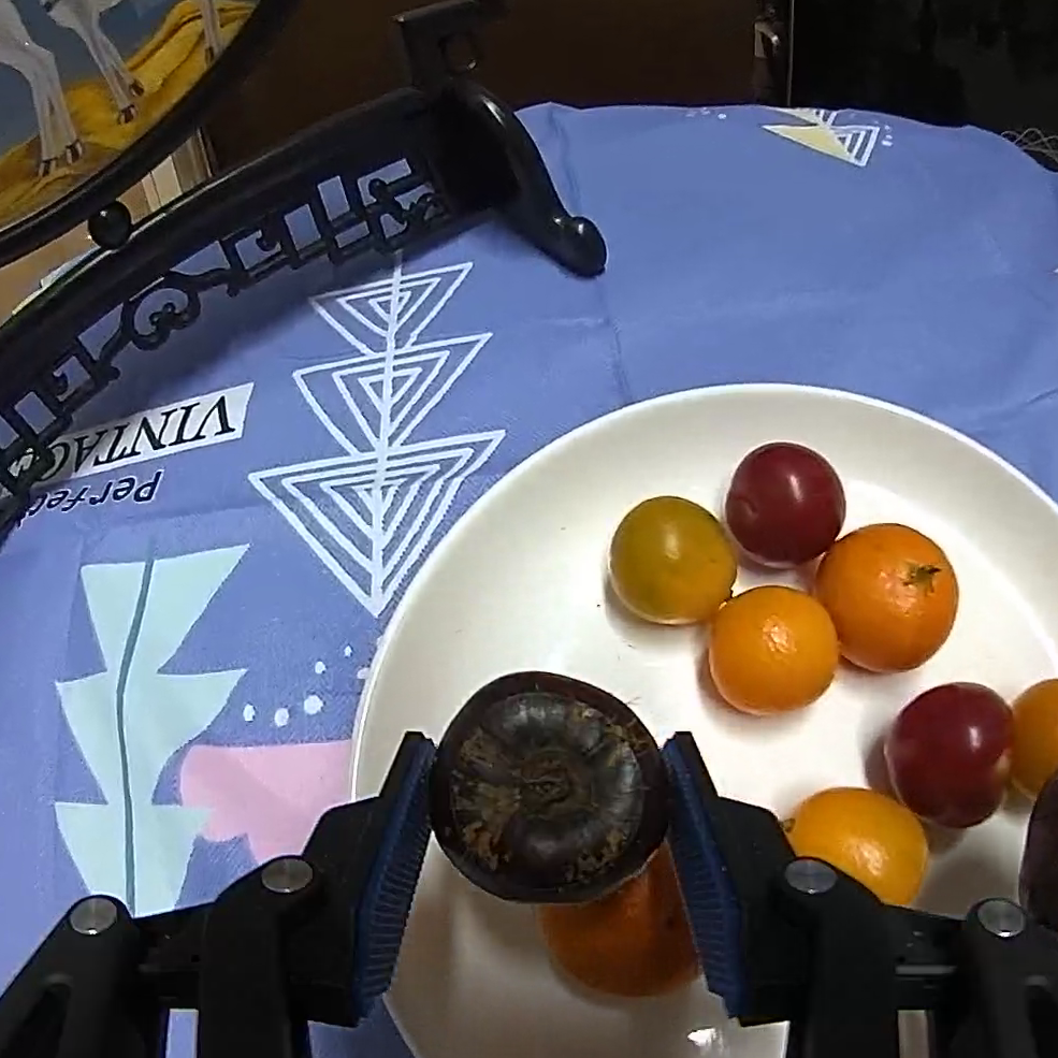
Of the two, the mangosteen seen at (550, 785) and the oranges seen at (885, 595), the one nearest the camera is the mangosteen.
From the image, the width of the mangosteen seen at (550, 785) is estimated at 4.0 cm.
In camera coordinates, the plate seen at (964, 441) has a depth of 19.1 cm.
